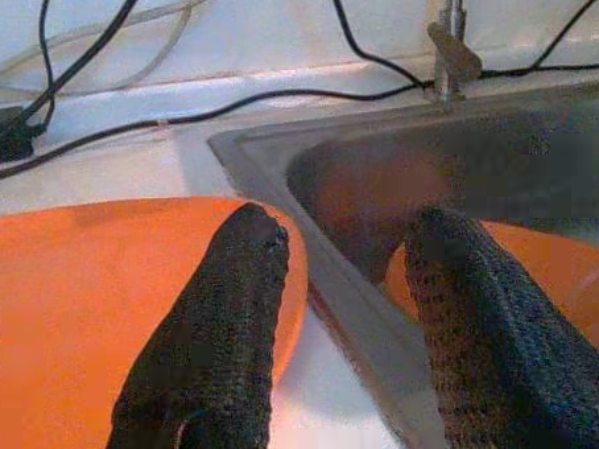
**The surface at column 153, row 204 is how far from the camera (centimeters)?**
approximately 30.4 cm

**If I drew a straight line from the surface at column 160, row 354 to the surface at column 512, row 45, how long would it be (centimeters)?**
approximately 65.8 cm

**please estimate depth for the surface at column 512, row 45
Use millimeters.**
approximately 622 mm

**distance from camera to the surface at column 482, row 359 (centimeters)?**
approximately 6.9 cm

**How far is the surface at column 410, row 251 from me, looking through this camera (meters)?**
approximately 0.102 m

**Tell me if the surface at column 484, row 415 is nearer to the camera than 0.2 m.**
yes

